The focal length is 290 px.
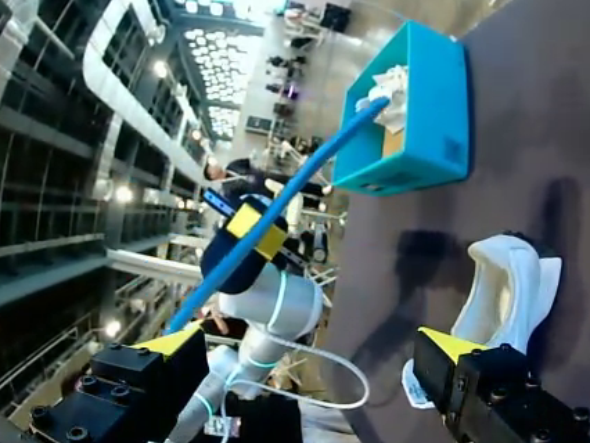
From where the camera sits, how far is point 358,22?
4071 mm

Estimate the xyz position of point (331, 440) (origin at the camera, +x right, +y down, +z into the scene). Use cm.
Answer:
(12.2, 80.3, 84.2)

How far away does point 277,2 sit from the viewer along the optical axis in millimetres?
1358

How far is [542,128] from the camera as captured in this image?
282mm

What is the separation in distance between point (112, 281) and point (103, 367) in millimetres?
7716

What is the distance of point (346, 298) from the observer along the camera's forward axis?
0.888 meters

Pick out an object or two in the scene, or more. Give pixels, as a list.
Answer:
- shoe (508, 290)
- insole (292, 198)

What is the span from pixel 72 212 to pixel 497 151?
653.3 cm

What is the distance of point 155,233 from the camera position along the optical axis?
7446 mm

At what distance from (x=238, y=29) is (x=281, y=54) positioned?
132.4 cm

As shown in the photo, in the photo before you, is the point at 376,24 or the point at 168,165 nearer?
the point at 376,24

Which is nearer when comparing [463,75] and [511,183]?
[511,183]

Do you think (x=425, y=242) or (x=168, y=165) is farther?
(x=168, y=165)

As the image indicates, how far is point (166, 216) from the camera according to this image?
24.574 feet

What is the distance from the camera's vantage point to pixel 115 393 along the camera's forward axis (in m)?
0.055

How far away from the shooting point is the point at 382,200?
30.19 inches

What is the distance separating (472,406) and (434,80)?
1.712 feet

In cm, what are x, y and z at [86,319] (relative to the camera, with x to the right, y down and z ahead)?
(-484.7, 219.9, 519.4)
